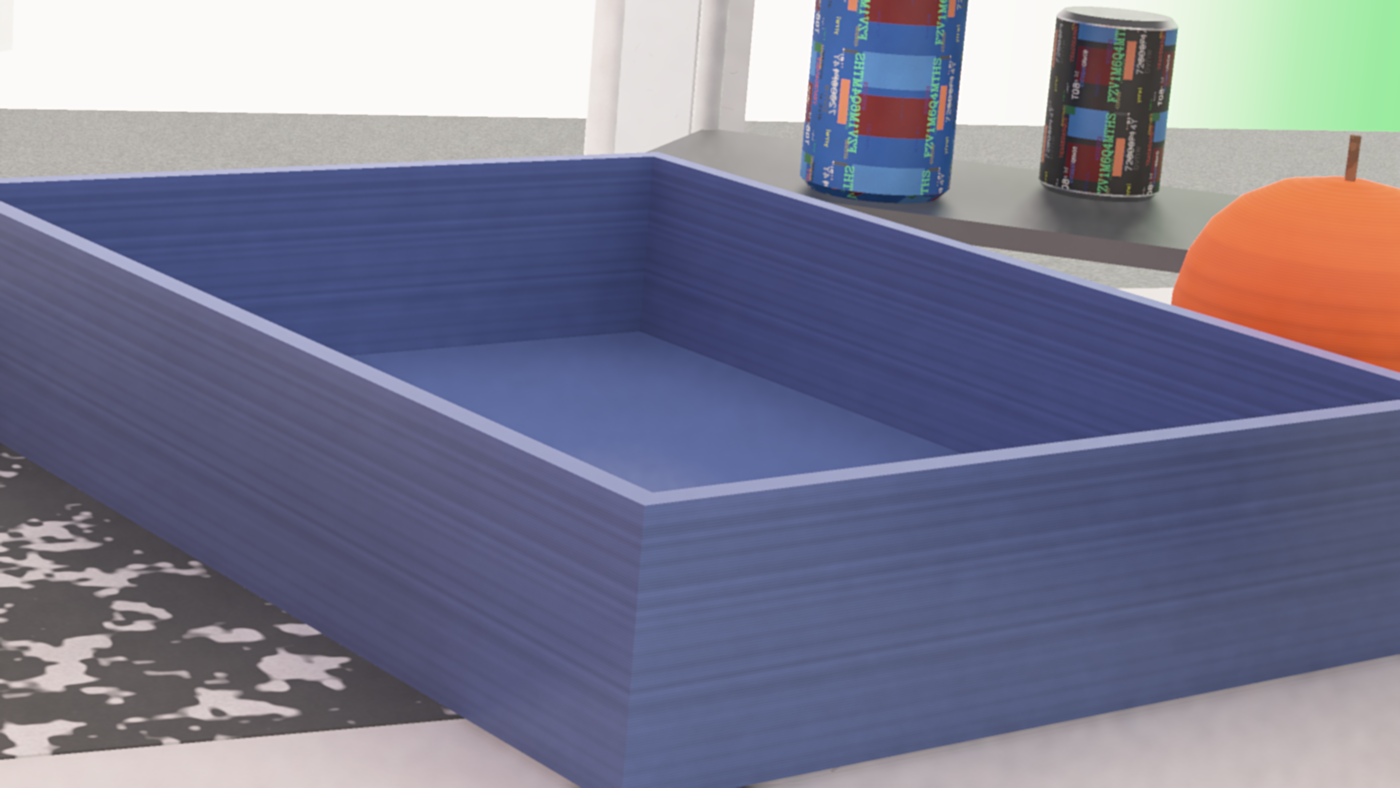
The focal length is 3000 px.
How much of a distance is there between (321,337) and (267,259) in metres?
0.025

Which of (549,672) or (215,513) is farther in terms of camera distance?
(215,513)

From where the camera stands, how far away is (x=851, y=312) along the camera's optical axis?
684 millimetres

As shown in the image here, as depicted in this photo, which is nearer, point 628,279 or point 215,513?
point 215,513

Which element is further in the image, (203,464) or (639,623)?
(203,464)

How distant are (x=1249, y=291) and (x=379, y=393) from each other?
233mm

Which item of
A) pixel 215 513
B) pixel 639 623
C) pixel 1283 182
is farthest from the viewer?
pixel 1283 182

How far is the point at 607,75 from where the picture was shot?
5.737 ft

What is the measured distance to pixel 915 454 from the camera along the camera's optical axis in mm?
654

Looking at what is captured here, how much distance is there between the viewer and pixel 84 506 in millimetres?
576

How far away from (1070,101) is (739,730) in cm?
138.5

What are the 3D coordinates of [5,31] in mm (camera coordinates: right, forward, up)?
(-1318, 5690, 688)

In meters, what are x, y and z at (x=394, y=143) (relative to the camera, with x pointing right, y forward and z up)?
(-0.512, 5.025, 0.420)

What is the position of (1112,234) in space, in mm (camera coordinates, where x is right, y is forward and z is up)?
(234, 1704, 91)

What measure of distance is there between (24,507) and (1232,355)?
0.776 feet

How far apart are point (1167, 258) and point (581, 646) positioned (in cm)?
126.5

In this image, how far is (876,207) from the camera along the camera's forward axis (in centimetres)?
172.8

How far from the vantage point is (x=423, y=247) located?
706 millimetres

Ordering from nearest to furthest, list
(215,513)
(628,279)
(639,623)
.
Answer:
(639,623), (215,513), (628,279)

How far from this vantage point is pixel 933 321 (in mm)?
662

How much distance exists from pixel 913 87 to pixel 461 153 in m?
3.305

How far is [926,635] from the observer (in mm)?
477

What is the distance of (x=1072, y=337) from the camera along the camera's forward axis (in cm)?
62.7
